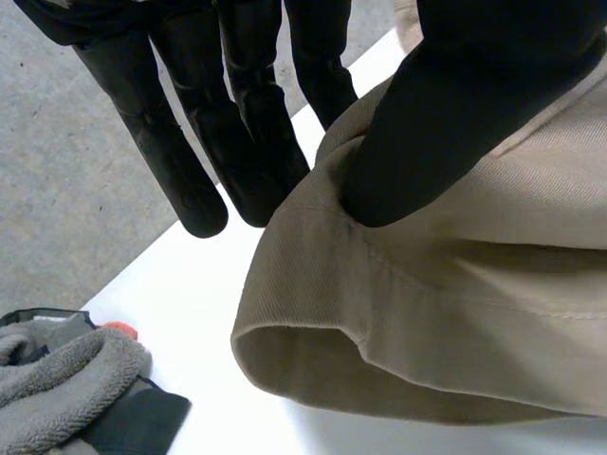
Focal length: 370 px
Estimate depth: the surface at column 25, row 268. Use millimetres. Leave out the unit.
Answer:
575
Depth of the surface at column 575, row 422 from the viewer, in millimetres? Leave out the unit.
Answer:
154
Compare the depth of the surface at column 156, row 310 and the surface at column 284, row 415. Which is farther?
Answer:
surface at column 156, row 310
Determine whether the surface at column 61, row 88 is positioned at a distance of less than 270 mm from the camera.
Answer:
No
What's the range from the camera to the surface at column 64, row 215, in millimetres? Leave out the unit.
Answer:
587
The surface at column 156, row 310 is how far from the surface at column 575, row 422, in millimetres? Leave out the unit.
Answer:
379
How far from the camera would you say the surface at column 168, row 353 is, in millimetres? Leave out the unit.
Answer:
330
